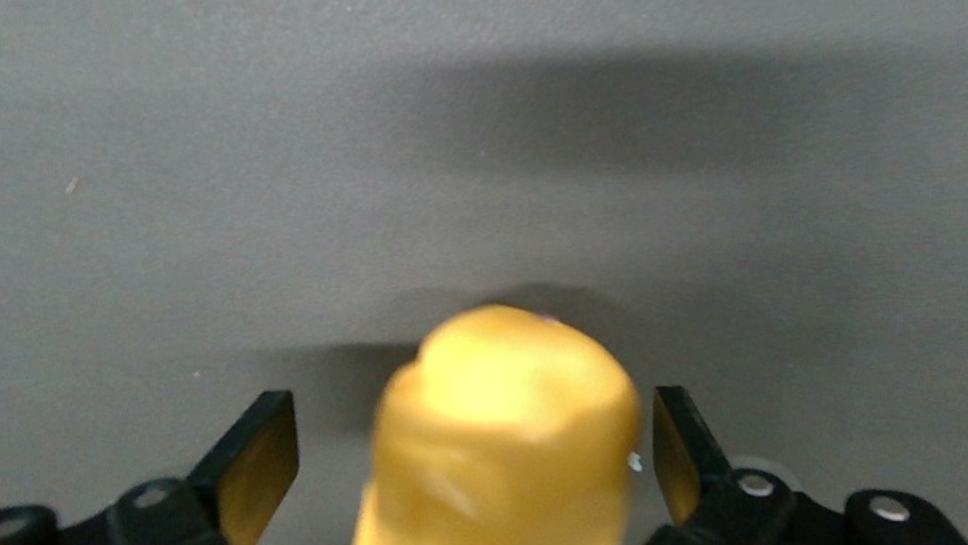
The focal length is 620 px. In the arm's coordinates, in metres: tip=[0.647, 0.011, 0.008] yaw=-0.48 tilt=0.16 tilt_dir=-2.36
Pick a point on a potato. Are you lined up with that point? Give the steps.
Potato: at (503, 446)
Going straight down, the gripper lands at: (477, 429)
Error right in the picture ≈ 0.010 m
Error up in the picture ≈ 0.016 m, ignoring height (the point only appears below the landing spot because of the viewpoint)
Picture right, in the arm's axes = (cos(yaw), sin(yaw)) = (cos(-0.48), sin(-0.48)) = (0.887, -0.462)
Picture up, in the arm's axes = (-sin(yaw), cos(yaw)) = (0.462, 0.887)
Move = error right × picture right + error up × picture up = 0.010 × (0.887, -0.462) + 0.016 × (0.462, 0.887) = (0.016, 0.010) m
New position = tip + move = (0.647, 0.011) + (0.016, 0.010) = (0.663, 0.021) m
Distance to move = √(0.016² + 0.010²) = 0.019 m
Lined up (within 0.02 m)? 0.019 < 0.02, so yes
